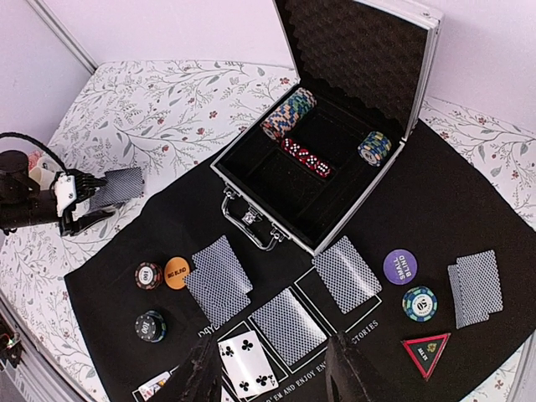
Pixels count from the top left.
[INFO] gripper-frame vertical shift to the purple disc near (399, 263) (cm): 13.3 down
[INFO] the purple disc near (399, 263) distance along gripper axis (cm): 21.0
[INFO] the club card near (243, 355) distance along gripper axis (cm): 15.5
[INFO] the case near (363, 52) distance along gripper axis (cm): 27.0
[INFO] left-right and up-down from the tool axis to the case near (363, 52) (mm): 109 to the right, 118 up
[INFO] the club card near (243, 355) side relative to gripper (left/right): left
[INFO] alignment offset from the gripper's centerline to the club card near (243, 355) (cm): 3.5 to the left, 24.0 down
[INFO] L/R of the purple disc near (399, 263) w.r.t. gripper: right
